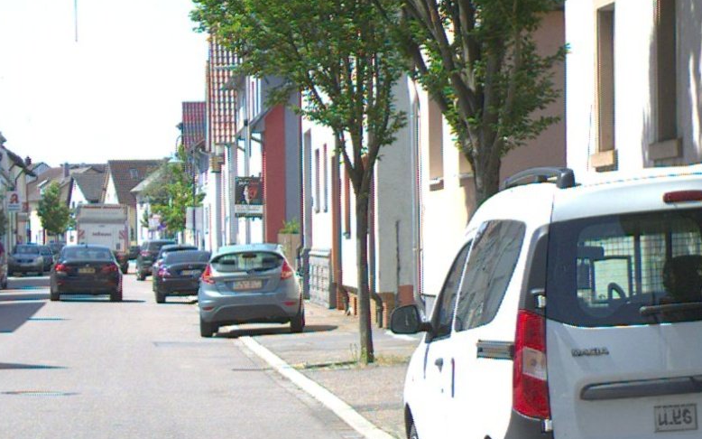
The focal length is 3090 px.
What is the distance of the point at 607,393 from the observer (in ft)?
42.7

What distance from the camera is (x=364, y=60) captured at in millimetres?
35843

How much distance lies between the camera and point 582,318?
12980 millimetres

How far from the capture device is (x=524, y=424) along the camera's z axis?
523 inches

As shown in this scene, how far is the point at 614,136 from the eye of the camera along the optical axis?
29682mm

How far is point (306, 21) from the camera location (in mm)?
36408

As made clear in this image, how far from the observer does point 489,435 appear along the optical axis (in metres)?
14.3

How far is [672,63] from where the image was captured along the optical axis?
26.5m

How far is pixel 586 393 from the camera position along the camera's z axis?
1301cm
